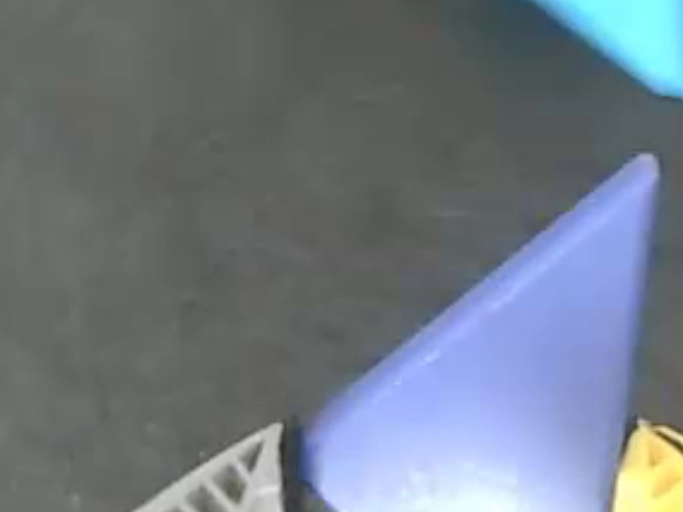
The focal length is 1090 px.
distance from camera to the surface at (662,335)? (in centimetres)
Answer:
19
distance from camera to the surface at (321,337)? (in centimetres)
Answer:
20
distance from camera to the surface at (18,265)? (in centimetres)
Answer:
21
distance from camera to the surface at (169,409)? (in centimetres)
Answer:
21
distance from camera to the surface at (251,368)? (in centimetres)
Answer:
20
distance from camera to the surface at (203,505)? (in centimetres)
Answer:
11
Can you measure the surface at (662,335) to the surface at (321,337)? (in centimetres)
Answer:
6
